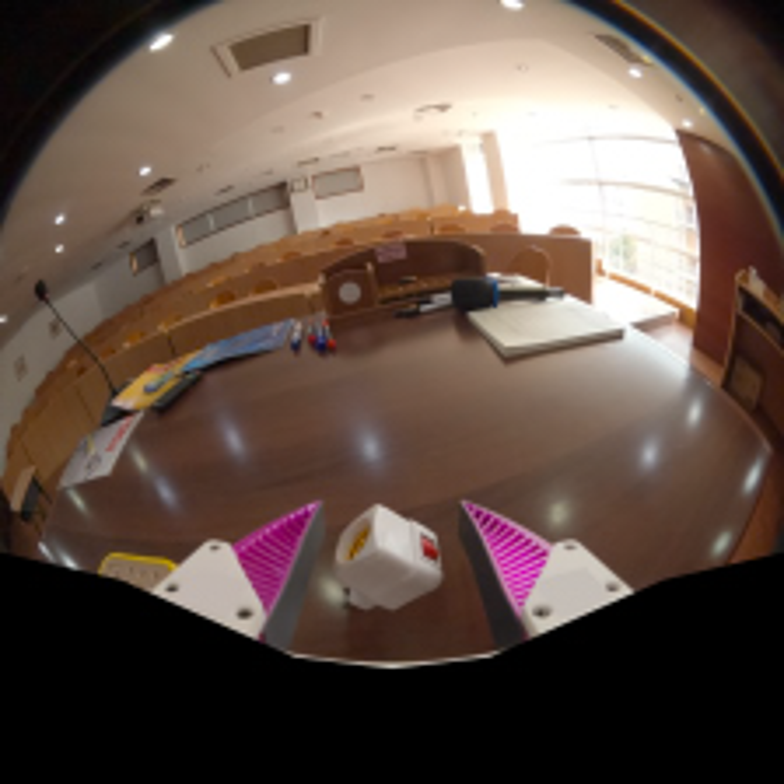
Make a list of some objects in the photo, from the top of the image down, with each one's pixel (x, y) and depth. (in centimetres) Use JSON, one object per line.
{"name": "wooden chair", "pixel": [533, 260], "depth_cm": 184.1}
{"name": "black microphone", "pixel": [477, 292], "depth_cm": 58.2}
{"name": "white notebook", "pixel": [547, 323], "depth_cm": 47.4}
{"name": "blue booklet", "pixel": [260, 341], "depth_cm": 66.6}
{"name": "yellow booklet", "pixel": [166, 376], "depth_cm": 62.9}

